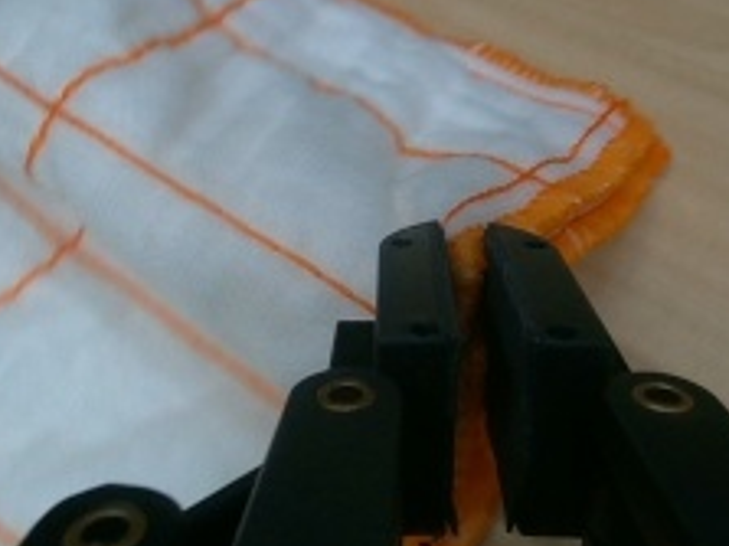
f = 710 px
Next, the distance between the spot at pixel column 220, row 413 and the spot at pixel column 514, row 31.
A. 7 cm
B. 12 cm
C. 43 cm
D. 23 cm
B.
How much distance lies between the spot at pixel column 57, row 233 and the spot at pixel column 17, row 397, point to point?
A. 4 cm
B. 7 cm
A.
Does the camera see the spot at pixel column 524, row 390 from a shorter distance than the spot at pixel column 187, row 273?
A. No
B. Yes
B.
